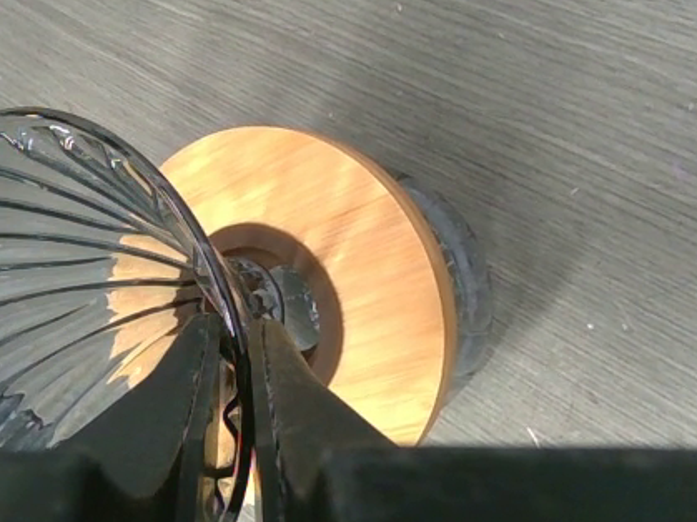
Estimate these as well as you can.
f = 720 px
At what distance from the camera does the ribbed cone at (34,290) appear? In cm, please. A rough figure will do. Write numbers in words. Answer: seventeen centimetres
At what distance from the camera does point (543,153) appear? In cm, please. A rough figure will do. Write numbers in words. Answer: twenty-eight centimetres
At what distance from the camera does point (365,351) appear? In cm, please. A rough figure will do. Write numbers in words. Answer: twenty centimetres
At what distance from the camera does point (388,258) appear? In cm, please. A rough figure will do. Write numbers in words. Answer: twenty centimetres
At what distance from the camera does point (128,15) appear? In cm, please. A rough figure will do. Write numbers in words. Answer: thirty-six centimetres
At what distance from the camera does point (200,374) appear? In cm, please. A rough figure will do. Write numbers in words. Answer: ten centimetres
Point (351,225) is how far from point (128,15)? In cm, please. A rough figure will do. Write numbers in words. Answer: twenty-three centimetres
